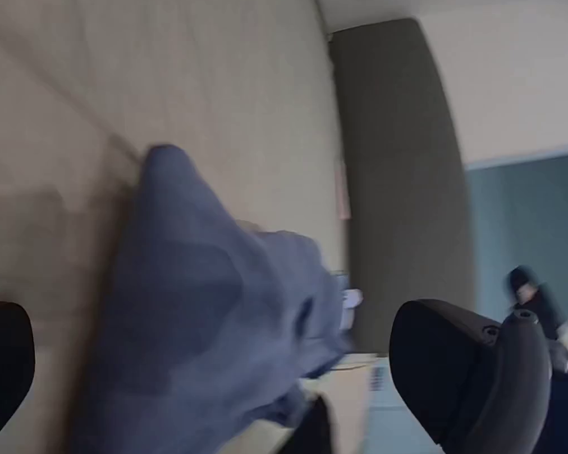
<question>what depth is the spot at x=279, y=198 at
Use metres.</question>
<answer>0.341 m</answer>
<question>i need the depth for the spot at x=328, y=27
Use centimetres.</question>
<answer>145.8 cm</answer>
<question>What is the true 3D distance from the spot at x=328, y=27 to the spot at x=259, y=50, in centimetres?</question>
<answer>146.1 cm</answer>
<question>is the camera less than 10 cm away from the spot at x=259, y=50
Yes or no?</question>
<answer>No</answer>
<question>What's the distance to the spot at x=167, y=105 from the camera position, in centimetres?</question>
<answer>14.1 cm</answer>
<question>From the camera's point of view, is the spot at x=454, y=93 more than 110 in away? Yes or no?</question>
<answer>No</answer>
